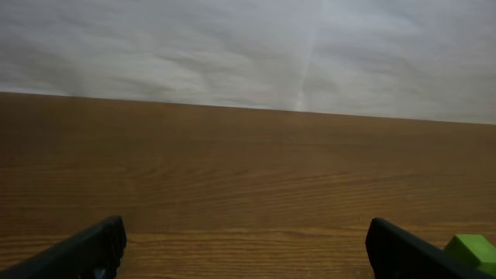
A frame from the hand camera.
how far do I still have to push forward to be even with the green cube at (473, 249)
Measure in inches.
3 in
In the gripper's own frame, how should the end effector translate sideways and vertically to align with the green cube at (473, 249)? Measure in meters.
right: 0.19 m, down: 0.10 m
